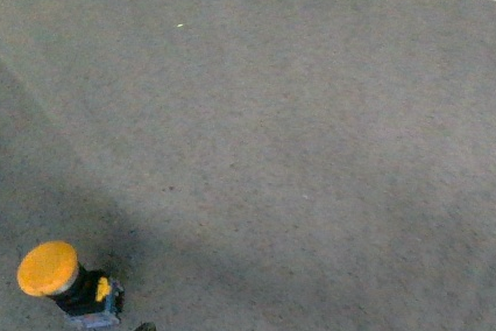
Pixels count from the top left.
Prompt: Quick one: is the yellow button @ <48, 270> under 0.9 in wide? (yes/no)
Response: No

